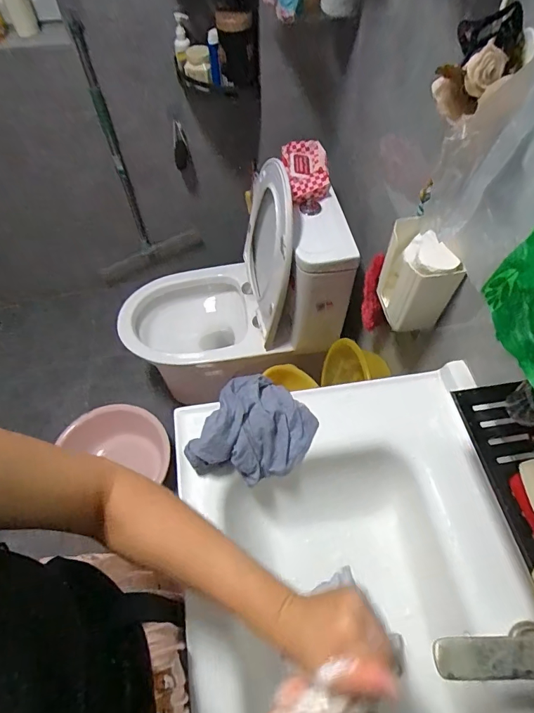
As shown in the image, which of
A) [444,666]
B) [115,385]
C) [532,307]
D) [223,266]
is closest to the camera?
[532,307]

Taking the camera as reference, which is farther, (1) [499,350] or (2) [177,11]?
(2) [177,11]

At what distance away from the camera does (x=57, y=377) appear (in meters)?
1.75

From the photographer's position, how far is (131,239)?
1602 mm

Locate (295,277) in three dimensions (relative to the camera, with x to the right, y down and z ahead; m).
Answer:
(0.070, -0.195, 1.027)

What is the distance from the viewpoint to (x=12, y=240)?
1.56 metres

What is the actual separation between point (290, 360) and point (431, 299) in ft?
1.89

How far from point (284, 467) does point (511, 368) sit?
392 mm

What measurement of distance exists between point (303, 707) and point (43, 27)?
1.53 m

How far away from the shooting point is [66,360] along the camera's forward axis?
1.74 meters

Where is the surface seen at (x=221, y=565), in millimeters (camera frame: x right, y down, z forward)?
(-42, 194, 387)

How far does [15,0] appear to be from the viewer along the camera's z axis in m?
1.06

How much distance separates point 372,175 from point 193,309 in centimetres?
72.0

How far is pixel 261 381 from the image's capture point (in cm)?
69.5

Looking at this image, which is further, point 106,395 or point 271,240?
point 106,395

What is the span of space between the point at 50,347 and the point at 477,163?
1.75 meters

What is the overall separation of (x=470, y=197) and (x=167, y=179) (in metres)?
1.34

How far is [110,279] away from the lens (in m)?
1.75

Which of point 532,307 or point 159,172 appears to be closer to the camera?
point 532,307

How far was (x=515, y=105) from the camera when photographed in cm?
32.1

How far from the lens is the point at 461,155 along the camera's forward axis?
1.203 ft

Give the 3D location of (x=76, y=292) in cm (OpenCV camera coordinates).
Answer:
(-77.3, -26.1, 168.6)

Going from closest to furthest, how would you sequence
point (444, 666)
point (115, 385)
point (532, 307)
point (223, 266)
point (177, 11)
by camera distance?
point (532, 307) → point (444, 666) → point (177, 11) → point (223, 266) → point (115, 385)
